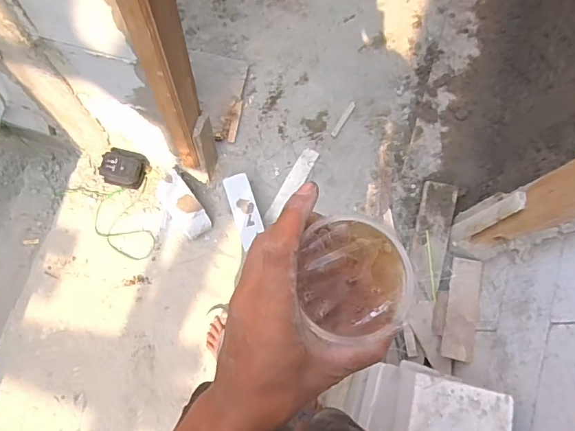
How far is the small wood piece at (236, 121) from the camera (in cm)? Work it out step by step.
Opposite edges: (239, 99), (231, 143)
Real size ~ 15.0 cm
Size in pixels = sqrt((239 - 231)**2 + (143 - 99)**2) = 45 px
Focal length ~ 440 px
Distance from the camera = focal length * real size / size in pixels = 440 * 15.0 / 45 = 146.7 cm
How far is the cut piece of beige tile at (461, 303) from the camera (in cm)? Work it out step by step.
Opposite edges: (470, 259), (455, 360)
Real size ~ 28.6 cm
Size in pixels = sqrt((470 - 455)**2 + (360 - 259)**2) = 102 px
Distance from the camera = focal length * real size / size in pixels = 440 * 28.6 / 102 = 123.4 cm
